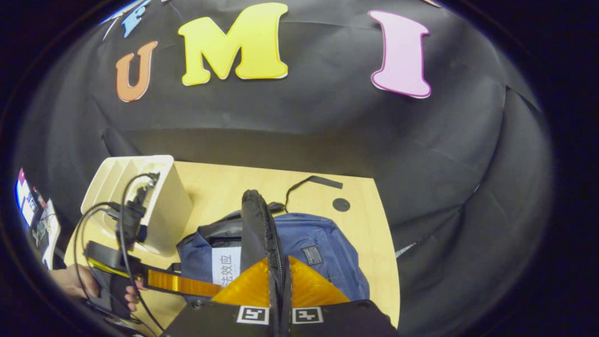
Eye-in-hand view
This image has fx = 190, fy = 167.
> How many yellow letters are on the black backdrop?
There is one yellow letter.
> For the spot at x=383, y=164 and the spot at x=310, y=309, how much farther from the camera is the first? Answer in mm. Tell me briefly.
Just about 519 millimetres.
> Please estimate how far the spot at x=209, y=243 lies from the spot at x=164, y=199. Answer in mm. Answer in a sentence.
The distance is about 168 millimetres.
> camera to the spot at x=364, y=211 distance pls
Answer in mm. Tell me briefly.
Roughly 523 millimetres from the viewpoint.
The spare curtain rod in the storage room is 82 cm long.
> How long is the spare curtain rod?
82 cm
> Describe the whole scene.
A gripper with orange fingers and black-and-white markers reaches over a light wooden table holding a blue bag. A white bin stands on the left, with a hand and black cables near it. Behind the table is a black cloth backdrop with large colourful letters on it.
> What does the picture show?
A wide-angle view of a gripper at a blue bag on a wooden table, in front of a black backdrop with colourful letters.
> What's the z-distance of the spot at x=164, y=199 from the camera? Answer in mm. Tell me briefly.
Roughly 359 millimetres.
